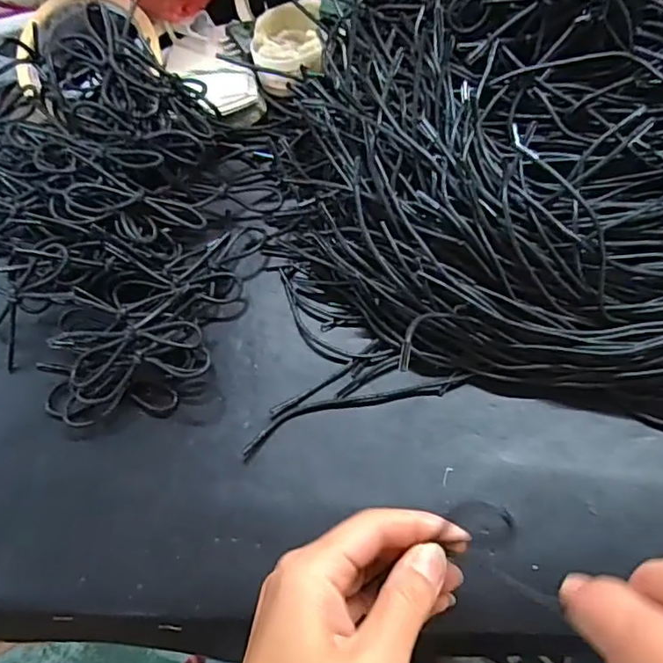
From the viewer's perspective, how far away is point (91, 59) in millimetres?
372

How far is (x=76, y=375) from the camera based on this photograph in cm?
30.9

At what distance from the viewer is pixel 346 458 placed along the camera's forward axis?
0.971ft

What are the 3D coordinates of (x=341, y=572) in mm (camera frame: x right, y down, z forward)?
(4, 91, 215)

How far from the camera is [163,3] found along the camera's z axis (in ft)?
1.30

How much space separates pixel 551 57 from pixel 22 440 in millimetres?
357

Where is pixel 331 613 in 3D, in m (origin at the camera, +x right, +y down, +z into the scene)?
(0.000, 0.101, 0.204)

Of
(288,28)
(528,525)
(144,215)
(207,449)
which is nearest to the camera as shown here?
(528,525)

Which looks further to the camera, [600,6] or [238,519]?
[600,6]

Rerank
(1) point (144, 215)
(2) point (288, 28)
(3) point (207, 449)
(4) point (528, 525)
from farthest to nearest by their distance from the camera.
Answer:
1. (2) point (288, 28)
2. (1) point (144, 215)
3. (3) point (207, 449)
4. (4) point (528, 525)

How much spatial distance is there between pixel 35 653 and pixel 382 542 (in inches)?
36.92

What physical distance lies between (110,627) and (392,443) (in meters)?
0.17

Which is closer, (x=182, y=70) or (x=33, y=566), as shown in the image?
(x=33, y=566)

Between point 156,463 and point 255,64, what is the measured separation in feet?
0.84

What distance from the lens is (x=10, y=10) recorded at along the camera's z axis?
0.42 meters

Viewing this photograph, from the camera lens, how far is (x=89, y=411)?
314mm

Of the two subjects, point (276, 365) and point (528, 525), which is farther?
point (276, 365)

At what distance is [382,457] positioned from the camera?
0.972ft

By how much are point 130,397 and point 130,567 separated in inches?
3.44

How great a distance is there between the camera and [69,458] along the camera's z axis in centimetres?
30.9

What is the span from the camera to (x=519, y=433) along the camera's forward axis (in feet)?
0.97

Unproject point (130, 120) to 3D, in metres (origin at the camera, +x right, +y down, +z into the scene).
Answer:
(-0.119, -0.124, 0.360)
